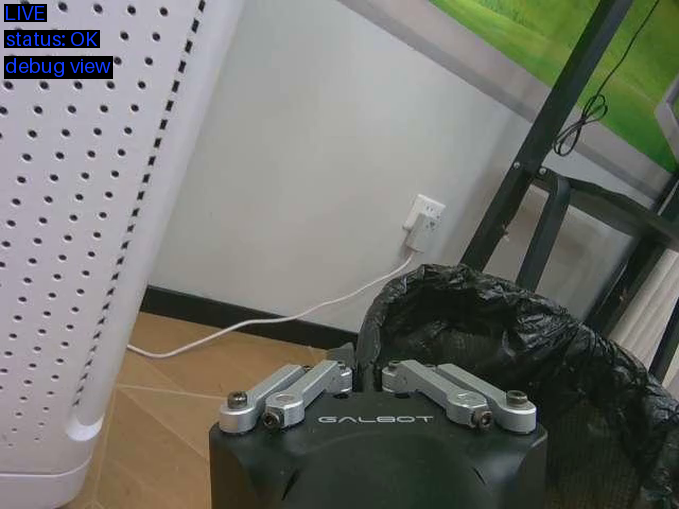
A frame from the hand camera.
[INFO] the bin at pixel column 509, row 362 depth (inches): 11.1
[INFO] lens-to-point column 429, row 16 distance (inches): 31.7
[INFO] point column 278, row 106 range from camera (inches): 30.7
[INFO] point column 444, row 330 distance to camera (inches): 11.3
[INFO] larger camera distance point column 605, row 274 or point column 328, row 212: point column 605, row 274
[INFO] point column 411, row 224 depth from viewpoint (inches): 38.1
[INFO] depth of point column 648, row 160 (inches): 45.6
